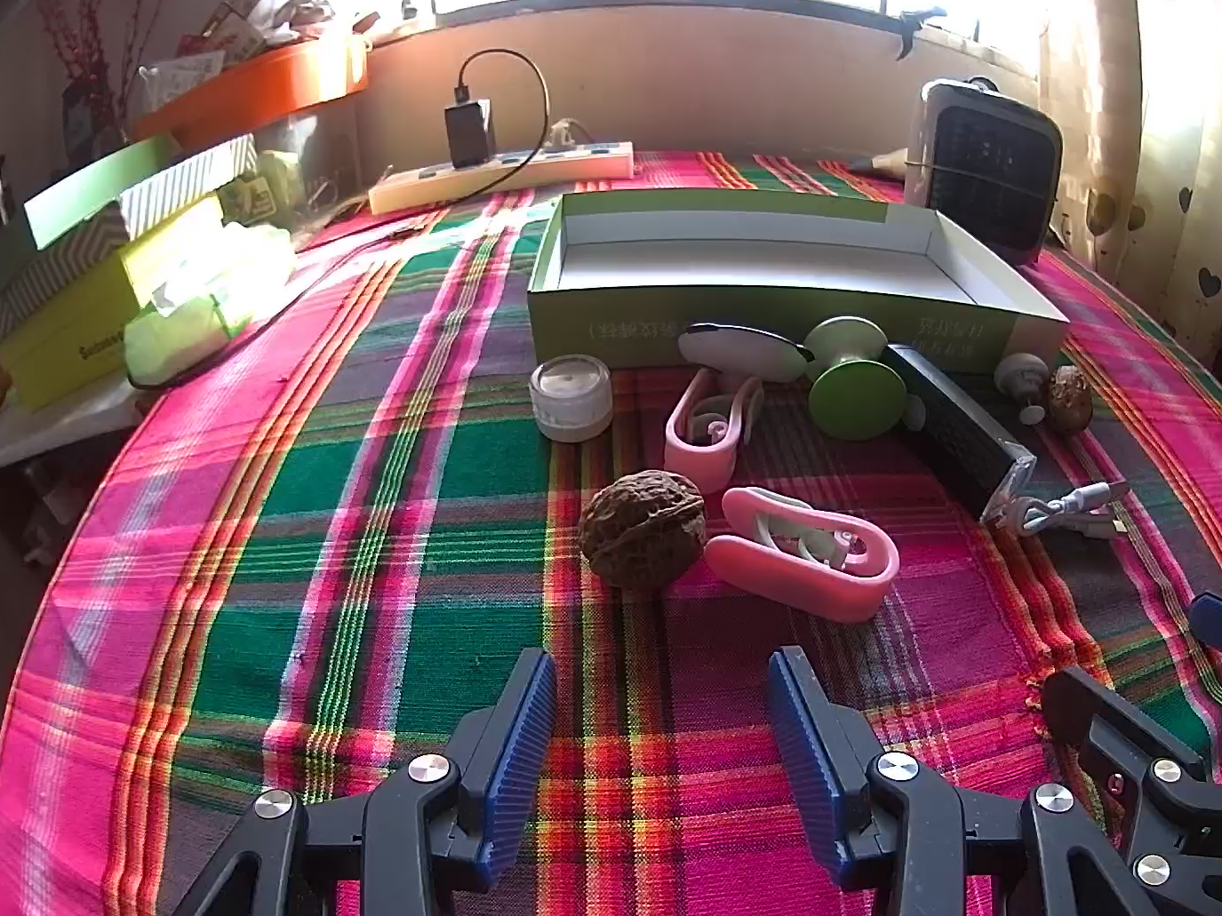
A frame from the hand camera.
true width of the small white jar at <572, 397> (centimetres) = 2.7
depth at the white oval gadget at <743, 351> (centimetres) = 17.0
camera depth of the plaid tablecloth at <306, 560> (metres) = 0.150
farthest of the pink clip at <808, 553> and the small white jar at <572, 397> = small white jar
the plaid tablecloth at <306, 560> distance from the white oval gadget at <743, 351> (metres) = 0.157
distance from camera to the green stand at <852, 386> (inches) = 6.5
